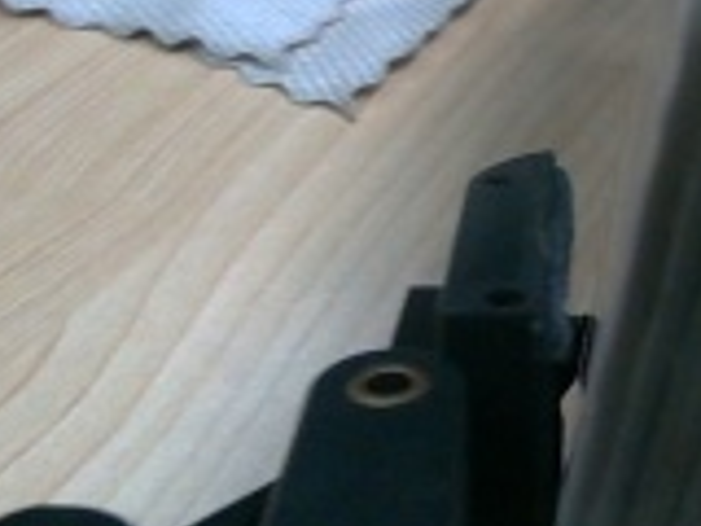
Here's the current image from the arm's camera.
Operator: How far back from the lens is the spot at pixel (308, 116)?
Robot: 8.5in
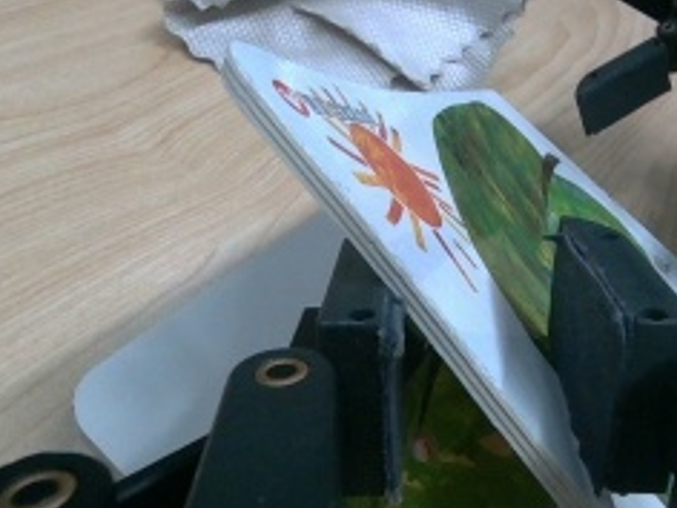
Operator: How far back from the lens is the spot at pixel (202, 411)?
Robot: 6.6in
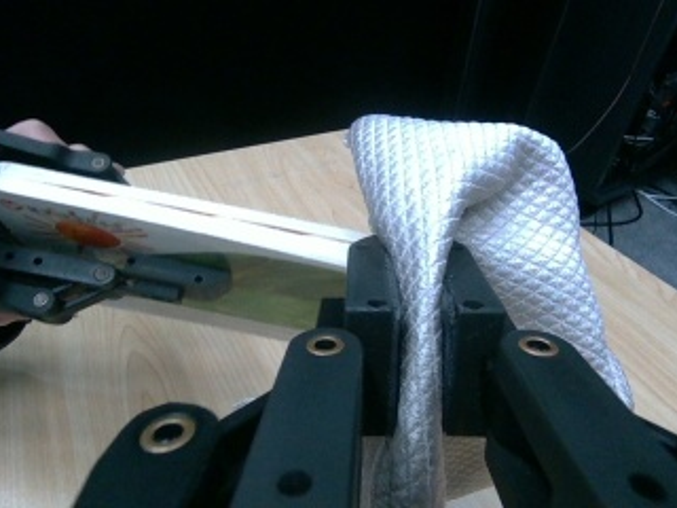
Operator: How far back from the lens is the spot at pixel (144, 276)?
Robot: 7.1in
